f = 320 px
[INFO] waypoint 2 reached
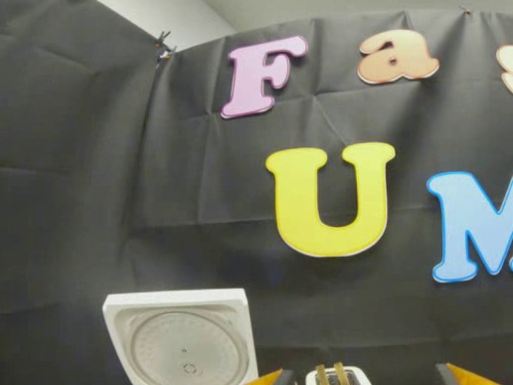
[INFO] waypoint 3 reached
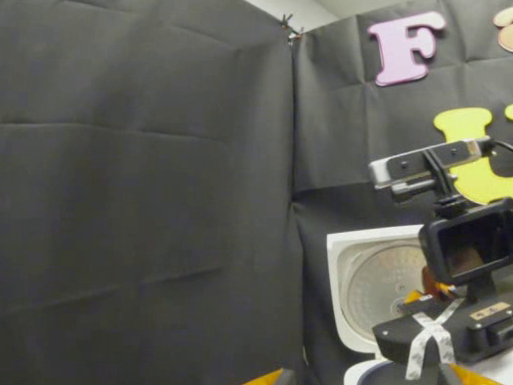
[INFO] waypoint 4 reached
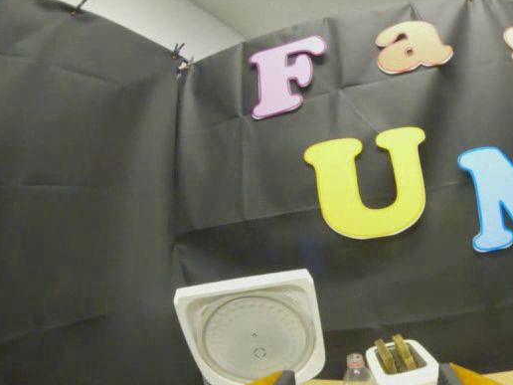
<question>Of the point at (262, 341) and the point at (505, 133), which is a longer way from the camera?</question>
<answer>point at (505, 133)</answer>
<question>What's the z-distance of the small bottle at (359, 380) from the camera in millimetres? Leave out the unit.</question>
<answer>505</answer>
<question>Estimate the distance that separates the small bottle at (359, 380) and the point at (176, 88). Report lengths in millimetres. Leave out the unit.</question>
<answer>1364</answer>
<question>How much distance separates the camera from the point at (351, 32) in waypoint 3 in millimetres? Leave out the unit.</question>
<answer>1115</answer>
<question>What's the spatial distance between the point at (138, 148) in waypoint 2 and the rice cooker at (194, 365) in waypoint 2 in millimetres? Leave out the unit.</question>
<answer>908</answer>
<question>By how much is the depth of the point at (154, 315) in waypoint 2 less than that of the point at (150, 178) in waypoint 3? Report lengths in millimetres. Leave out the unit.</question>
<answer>333</answer>
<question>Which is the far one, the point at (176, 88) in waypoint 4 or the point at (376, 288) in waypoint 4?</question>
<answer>point at (176, 88) in waypoint 4</answer>
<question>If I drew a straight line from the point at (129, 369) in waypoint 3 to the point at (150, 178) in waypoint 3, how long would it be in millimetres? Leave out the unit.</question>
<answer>546</answer>
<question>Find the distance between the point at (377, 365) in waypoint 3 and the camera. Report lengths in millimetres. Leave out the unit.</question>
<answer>472</answer>
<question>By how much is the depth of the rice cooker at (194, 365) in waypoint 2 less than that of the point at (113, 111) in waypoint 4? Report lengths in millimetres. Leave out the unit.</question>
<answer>521</answer>
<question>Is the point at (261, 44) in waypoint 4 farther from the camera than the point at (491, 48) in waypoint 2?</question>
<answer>yep</answer>
